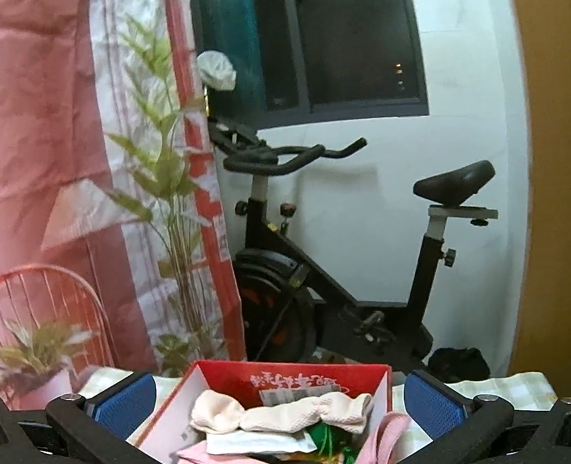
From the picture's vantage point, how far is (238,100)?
1.720 m

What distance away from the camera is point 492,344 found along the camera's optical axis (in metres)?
1.294

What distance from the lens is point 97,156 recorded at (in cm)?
80.4

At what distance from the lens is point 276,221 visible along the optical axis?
1337 millimetres

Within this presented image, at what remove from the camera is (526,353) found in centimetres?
68.0

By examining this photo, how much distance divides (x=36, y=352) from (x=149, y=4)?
0.950m

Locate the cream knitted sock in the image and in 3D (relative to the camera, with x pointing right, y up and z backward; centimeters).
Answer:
(282,414), at (-0.3, -25.7, -50.0)

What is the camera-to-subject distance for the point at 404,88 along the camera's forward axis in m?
1.345

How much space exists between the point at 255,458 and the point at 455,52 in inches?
51.56

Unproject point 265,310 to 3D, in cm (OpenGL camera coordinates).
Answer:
(-7.4, -28.3, -135.9)

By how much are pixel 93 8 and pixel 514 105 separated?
3.846 feet

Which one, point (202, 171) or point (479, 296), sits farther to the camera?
point (479, 296)

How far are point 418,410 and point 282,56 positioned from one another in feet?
5.526

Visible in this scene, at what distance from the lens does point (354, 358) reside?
1.302 m

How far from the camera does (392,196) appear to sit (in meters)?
1.354

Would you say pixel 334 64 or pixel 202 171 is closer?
pixel 202 171

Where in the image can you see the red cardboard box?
[379,385]

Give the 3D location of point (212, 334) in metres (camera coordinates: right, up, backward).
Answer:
(-0.233, -0.324, -1.170)

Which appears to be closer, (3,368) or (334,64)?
(3,368)
